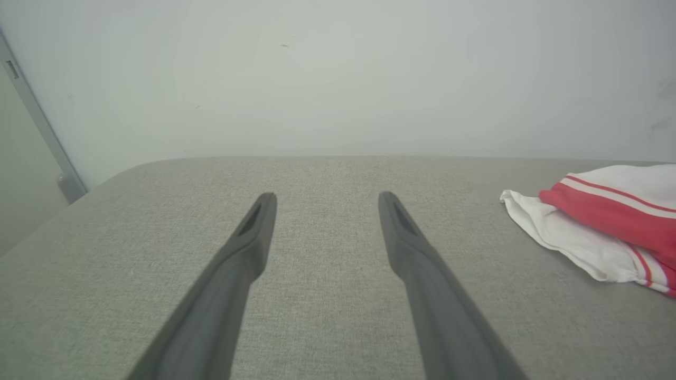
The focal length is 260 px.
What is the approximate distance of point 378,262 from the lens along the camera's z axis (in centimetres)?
23.4

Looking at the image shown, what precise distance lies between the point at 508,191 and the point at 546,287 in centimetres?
13.7

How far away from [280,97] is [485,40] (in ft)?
1.38

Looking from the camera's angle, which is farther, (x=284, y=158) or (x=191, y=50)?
(x=191, y=50)

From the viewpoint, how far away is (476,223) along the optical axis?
0.904 feet

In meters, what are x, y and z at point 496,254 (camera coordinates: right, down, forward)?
(0.150, 0.067, 0.239)

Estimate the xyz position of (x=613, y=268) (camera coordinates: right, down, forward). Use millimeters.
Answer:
(252, 79, 221)

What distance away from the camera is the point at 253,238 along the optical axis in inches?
3.17

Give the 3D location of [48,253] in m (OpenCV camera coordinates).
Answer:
(-0.308, 0.076, 0.262)

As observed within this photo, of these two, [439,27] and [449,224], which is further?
[439,27]

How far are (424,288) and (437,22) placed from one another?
545mm

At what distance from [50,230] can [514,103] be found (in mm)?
802

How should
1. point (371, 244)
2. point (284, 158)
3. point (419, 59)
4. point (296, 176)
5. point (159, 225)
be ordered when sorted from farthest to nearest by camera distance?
1. point (419, 59)
2. point (284, 158)
3. point (296, 176)
4. point (159, 225)
5. point (371, 244)

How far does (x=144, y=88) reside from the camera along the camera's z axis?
0.55m

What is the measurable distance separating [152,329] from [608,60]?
2.737 ft

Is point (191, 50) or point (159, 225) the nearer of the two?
point (159, 225)

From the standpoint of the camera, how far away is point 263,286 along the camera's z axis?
216 millimetres

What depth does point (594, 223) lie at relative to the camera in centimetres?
24.8

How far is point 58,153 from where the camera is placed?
0.63m

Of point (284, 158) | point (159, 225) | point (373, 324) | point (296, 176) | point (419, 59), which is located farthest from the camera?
point (419, 59)

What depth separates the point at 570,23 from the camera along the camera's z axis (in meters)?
0.46

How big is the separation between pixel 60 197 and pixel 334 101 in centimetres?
75.1

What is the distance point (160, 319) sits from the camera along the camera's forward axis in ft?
0.64
